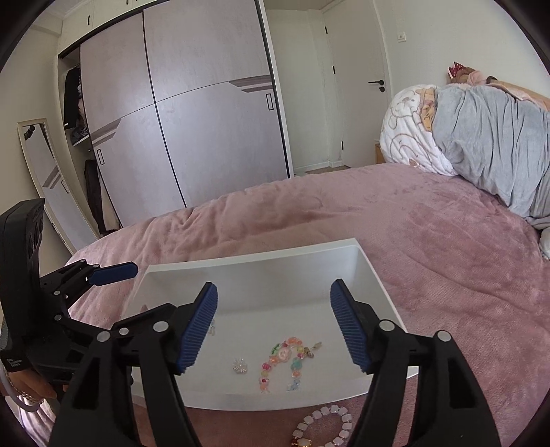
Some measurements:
The nearer to the camera, of the surface at 415,266 and the surface at 315,338, is the surface at 315,338.
The nearer to the camera, of the surface at 96,214 and the surface at 269,355, is the surface at 269,355.
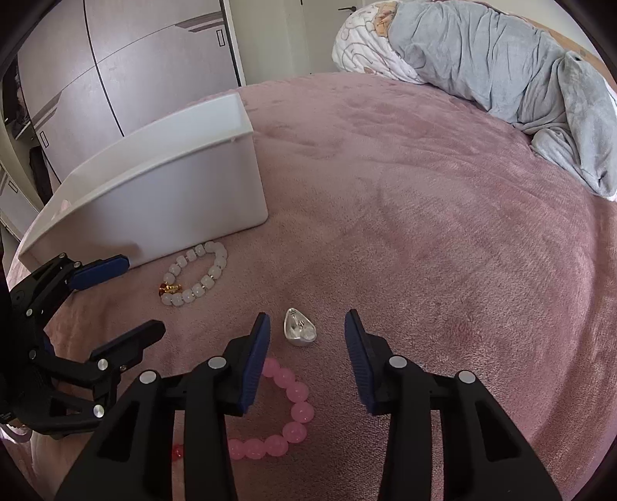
The nearer to the camera, of the surface at 314,270 and the surface at 268,438, is the surface at 268,438.
The nearer to the camera, of the surface at 191,137 and the surface at 428,278, is the surface at 428,278.
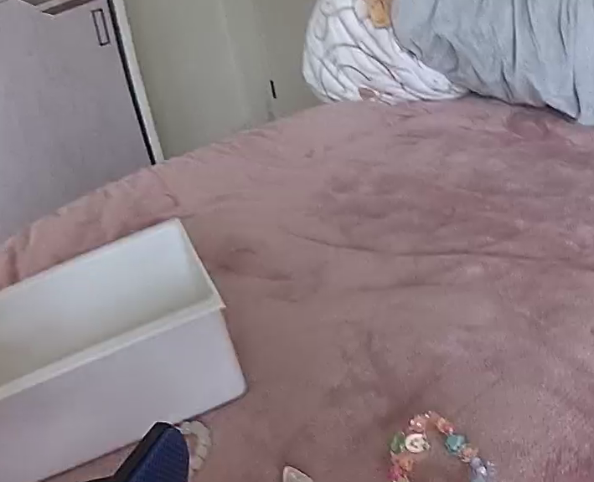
The nearer to the camera, of the surface at 229,133 and the surface at 218,439, is the surface at 218,439.
The nearer to the camera, of the surface at 8,136 and the surface at 302,183, is the surface at 302,183.
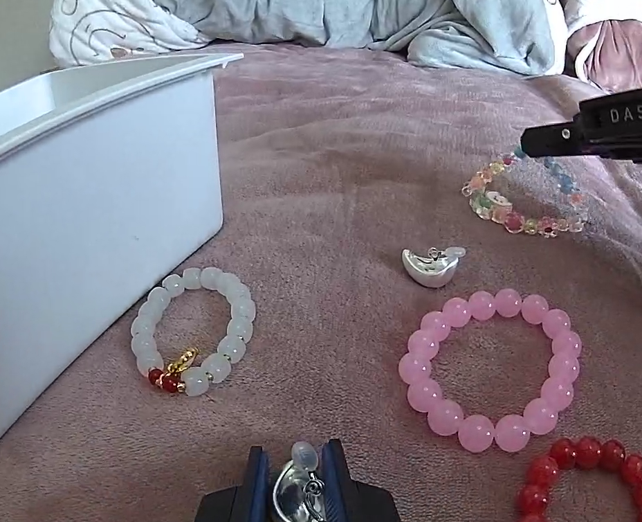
The nearer to the camera, of the surface at 402,72 and the surface at 288,134, is the surface at 288,134.
The nearer to the camera, of the surface at 611,444 and the surface at 346,294, is the surface at 611,444.
